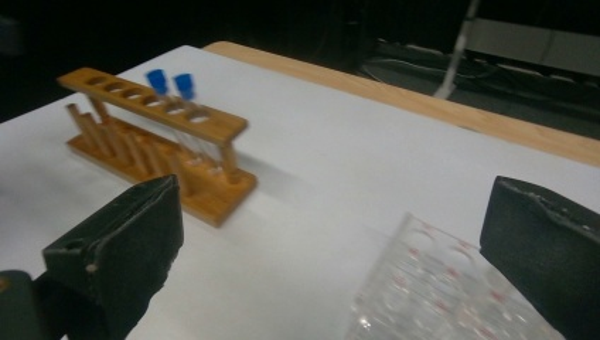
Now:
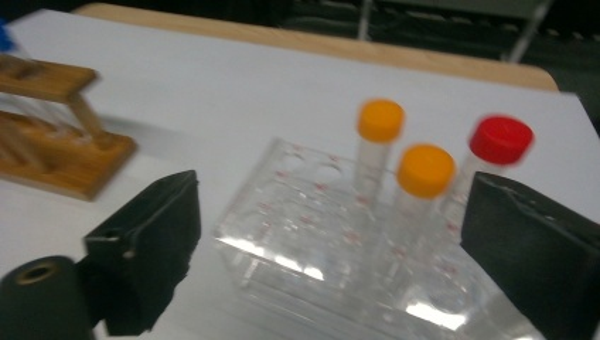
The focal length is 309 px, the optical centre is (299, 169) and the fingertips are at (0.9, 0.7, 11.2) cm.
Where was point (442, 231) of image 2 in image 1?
out of view
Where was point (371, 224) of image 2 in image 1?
[506, 323]
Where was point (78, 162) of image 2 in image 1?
[211, 190]
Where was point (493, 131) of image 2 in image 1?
out of view
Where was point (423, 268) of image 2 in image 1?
out of view
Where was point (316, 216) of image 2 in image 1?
[449, 301]
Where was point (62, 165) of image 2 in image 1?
[200, 191]
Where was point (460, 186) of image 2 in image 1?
out of view
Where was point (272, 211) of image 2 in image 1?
[406, 289]
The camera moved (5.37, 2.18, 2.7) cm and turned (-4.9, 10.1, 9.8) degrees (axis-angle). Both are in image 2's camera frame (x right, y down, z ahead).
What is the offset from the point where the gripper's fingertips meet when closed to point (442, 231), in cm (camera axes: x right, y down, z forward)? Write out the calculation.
Same point in image 1: out of view, so can't triangulate
Depth ≈ 15.5 cm
Right of the camera = (x - centre x) * depth / focal length = (442 - 299) * 15.5 / 309 = 7.2 cm
Down from the camera = (y - centre y) * depth / focal length = (231 - 169) * 15.5 / 309 = 3.1 cm
From the fingertips = (right, down, depth) - fingertips = (7.2, 3.1, 15.5) - (0.9, 0.7, 11.2) = (6.3, 2.4, 4.3) cm
Is that point where the fingertips would close? no
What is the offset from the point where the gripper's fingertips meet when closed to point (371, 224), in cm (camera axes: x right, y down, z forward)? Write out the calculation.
Same point in image 1: (506, 323)
Lens distortion: small
Corrected for the turn = (506, 323) rotated by (4.9, -10.1, -9.8) degrees = (447, 251)
Disparity in x = 447 - 371 = 76 px
Pixels from centre = 447 - 299 = 148 px
Depth = (focal length * move right - pixels from centre * move ahead) / disparity = (309 * 5.37 - 148 * 2.7) / 76 = (1659.33 - 399.6) / 76 = 1259.73 / 76 = 16.6 cm
Right of the camera = (x - centre x) * depth / focal length = (371 - 299) * 16.6 / 309 = 3.9 cm
Down from the camera = (y - centre y) * depth / focal length = (224 - 169) * 16.6 / 309 = 3.0 cm
From the fingertips = (right, down, depth) - fingertips = (3.9, 3.0, 16.6) - (0.9, 0.7, 11.2) = (3.0, 2.3, 5.4) cm
Is that point where the fingertips would close? no
